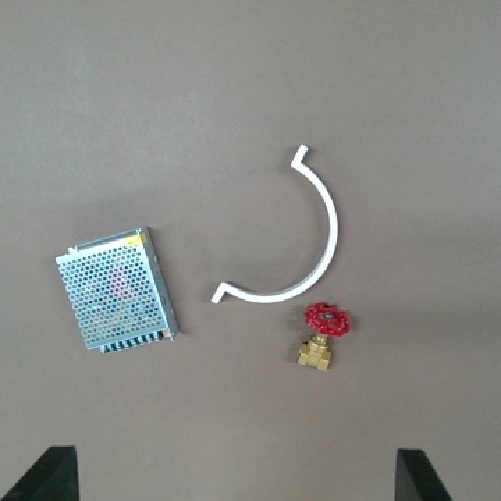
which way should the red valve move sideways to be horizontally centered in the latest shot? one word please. left
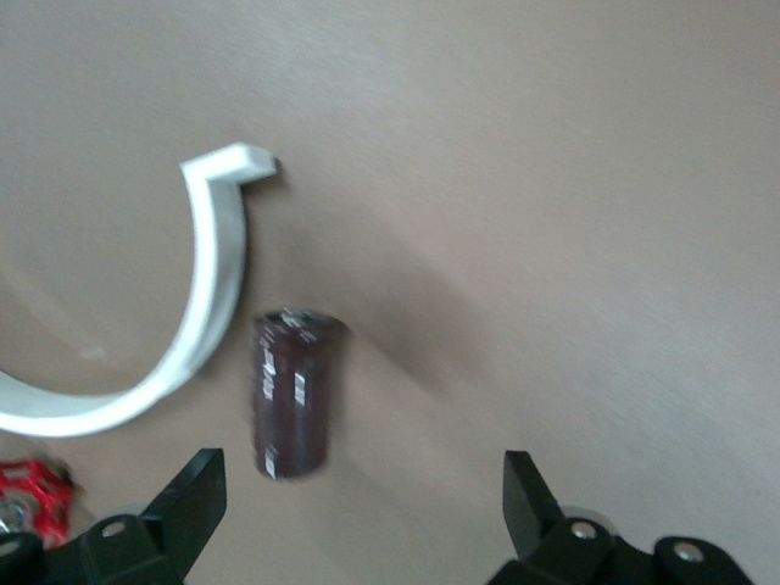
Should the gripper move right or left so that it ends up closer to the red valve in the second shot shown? left
